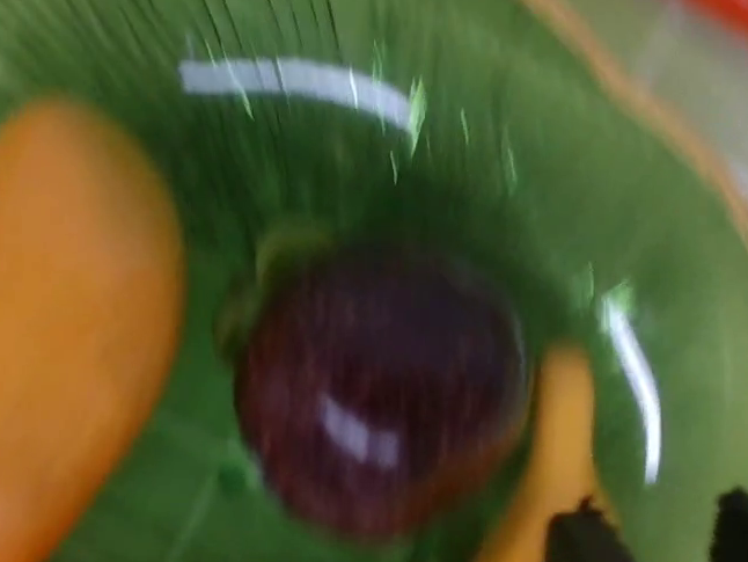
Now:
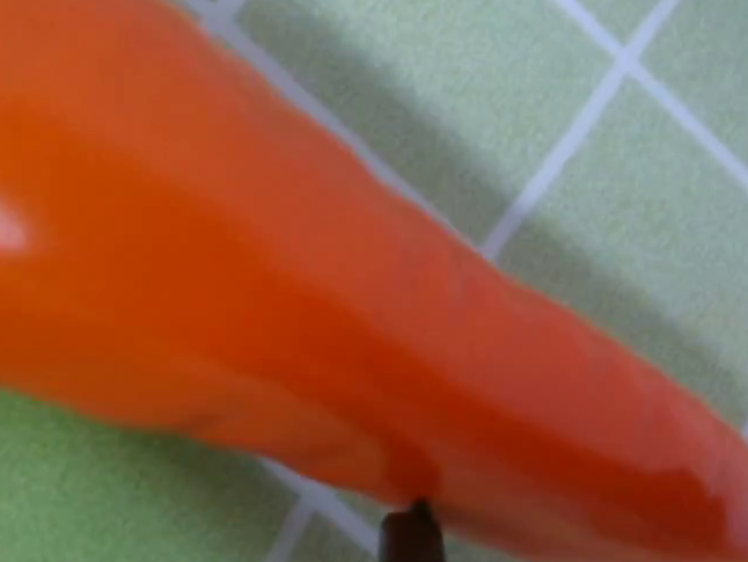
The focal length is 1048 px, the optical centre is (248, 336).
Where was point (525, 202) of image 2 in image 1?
out of view
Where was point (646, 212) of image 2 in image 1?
out of view
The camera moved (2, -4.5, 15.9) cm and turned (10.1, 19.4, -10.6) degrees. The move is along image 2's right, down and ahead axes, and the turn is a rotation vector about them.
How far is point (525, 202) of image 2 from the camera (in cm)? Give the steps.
Match in image 1: out of view, so can't triangulate
Estimated depth ~ 14.9 cm
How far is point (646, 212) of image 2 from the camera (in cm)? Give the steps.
Match in image 1: out of view, so can't triangulate
Estimated depth ~ 15.5 cm
